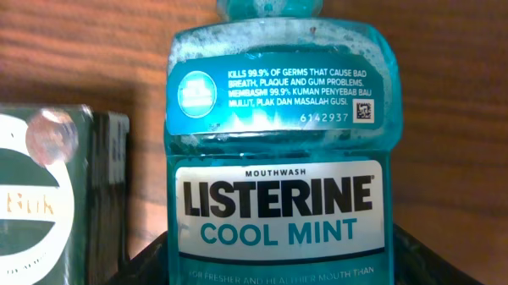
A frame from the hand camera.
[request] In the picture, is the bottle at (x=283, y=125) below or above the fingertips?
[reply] Above
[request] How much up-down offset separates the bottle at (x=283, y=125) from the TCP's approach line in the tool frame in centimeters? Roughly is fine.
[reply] Up: 5 cm
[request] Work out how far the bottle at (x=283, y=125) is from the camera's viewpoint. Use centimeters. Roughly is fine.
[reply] Approximately 6 cm
